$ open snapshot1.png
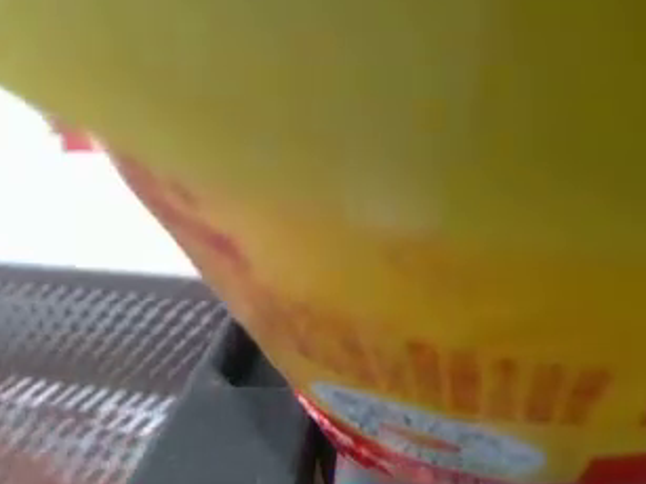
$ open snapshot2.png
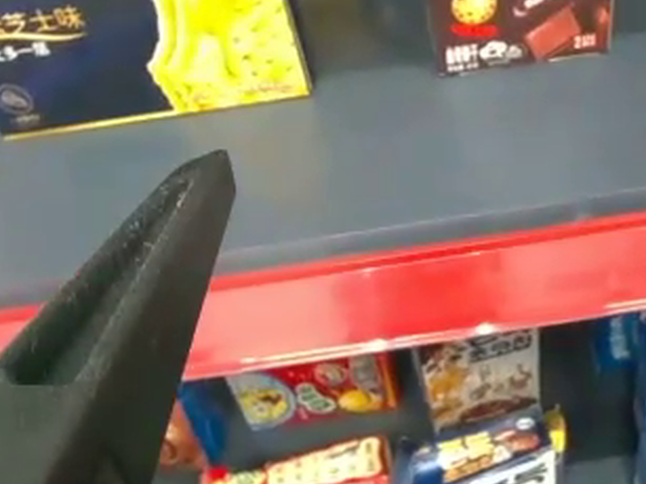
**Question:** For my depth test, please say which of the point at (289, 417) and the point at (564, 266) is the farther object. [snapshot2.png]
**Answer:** The point at (289, 417) is further.

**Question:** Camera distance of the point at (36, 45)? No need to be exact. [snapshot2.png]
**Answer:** Maybe 338 millimetres.

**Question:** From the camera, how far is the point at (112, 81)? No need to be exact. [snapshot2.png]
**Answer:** Close to 349 millimetres.

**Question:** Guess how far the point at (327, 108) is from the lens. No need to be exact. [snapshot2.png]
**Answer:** I'd say 344 millimetres.

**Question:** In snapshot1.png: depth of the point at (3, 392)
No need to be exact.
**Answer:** It's roughly 447 millimetres from the lens.

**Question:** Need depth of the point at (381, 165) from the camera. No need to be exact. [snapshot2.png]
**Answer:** The depth is 303 millimetres.

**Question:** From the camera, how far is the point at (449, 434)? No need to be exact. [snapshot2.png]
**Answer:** 487 millimetres or so.

